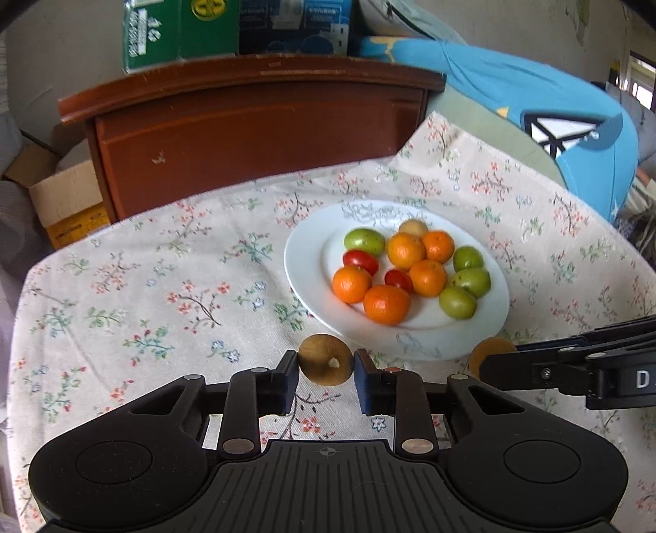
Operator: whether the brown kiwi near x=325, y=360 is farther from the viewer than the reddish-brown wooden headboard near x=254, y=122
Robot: nope
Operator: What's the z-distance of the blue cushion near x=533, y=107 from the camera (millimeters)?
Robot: 265 mm from the camera.
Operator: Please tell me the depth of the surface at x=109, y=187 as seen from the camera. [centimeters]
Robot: Roughly 25.3 cm from the viewpoint.
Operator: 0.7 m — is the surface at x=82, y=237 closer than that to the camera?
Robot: yep
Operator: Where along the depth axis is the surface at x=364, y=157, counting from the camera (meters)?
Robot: I'd say 0.407 m.
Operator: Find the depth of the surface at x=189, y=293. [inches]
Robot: I'd say 9.1 in.
